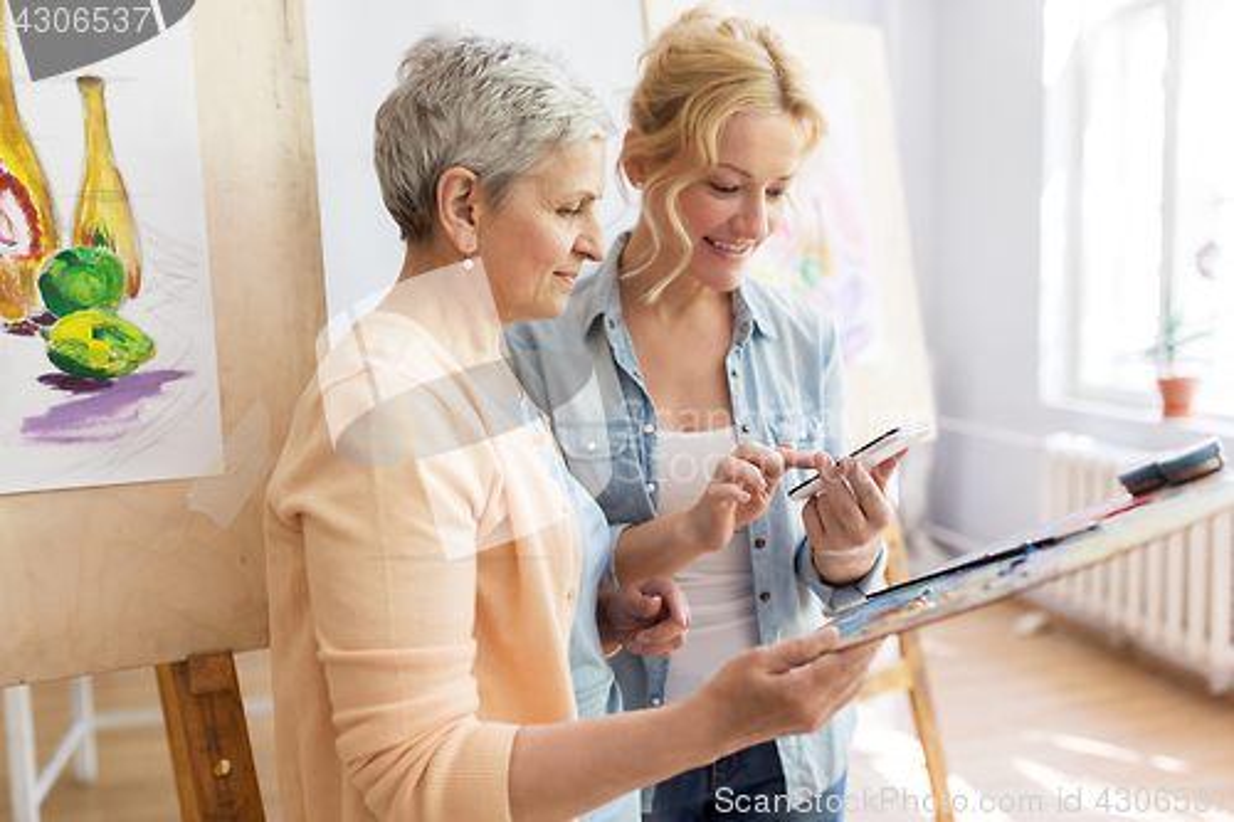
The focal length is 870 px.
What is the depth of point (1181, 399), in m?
2.607
